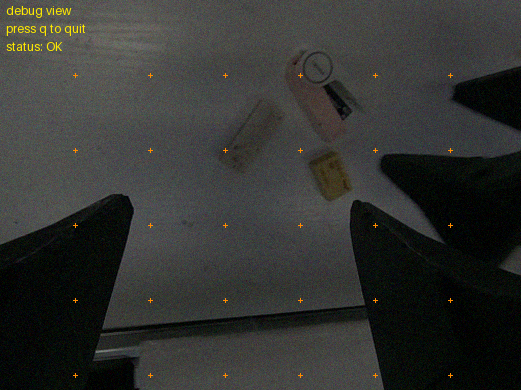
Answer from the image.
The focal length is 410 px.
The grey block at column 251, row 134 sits 144 mm from the gripper's fingertips.
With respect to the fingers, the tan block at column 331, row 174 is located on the right.
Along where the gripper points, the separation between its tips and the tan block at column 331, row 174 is 107 mm.
